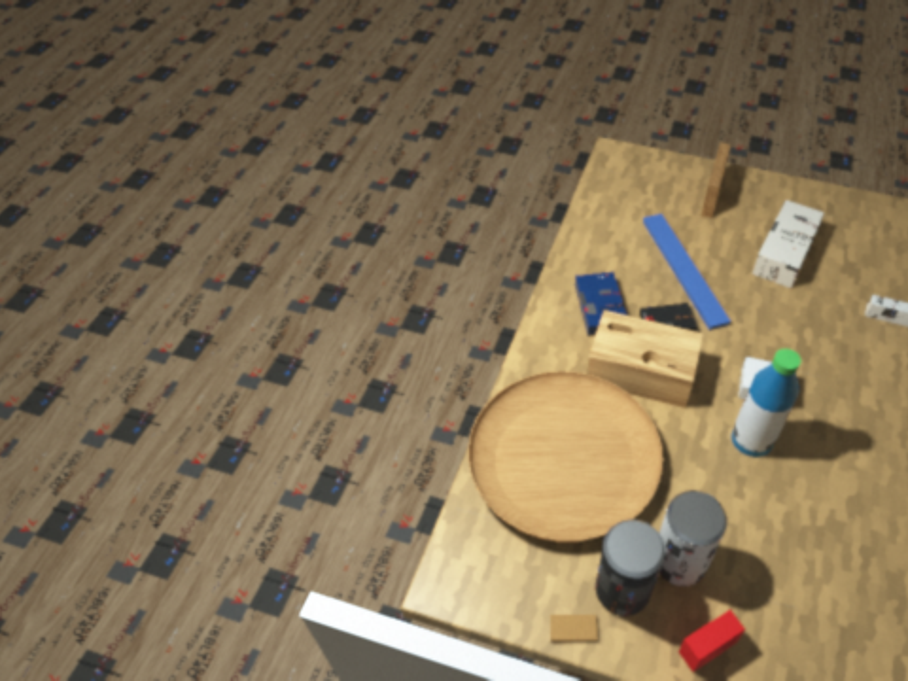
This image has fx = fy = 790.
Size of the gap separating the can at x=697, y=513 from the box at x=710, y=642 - 0.052 m
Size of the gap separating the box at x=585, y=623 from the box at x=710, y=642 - 0.091 m
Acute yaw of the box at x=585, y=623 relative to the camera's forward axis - 83°
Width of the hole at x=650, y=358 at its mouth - 0.024 m
